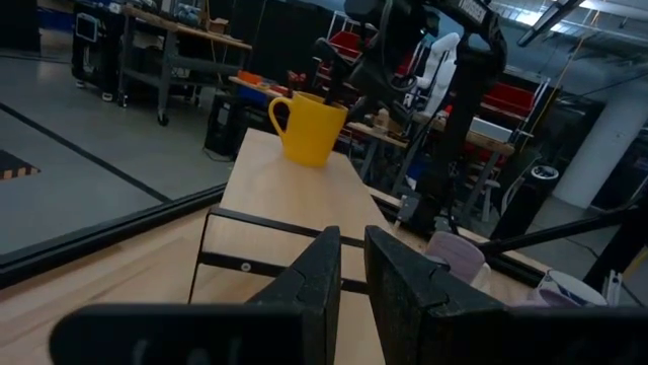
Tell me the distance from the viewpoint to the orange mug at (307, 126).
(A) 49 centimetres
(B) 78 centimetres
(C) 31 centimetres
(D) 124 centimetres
A
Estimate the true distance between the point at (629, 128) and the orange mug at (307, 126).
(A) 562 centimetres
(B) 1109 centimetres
A
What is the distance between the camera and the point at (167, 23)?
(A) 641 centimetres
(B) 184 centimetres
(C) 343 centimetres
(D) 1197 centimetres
C
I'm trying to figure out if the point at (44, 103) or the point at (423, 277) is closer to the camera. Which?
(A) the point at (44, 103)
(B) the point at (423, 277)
B
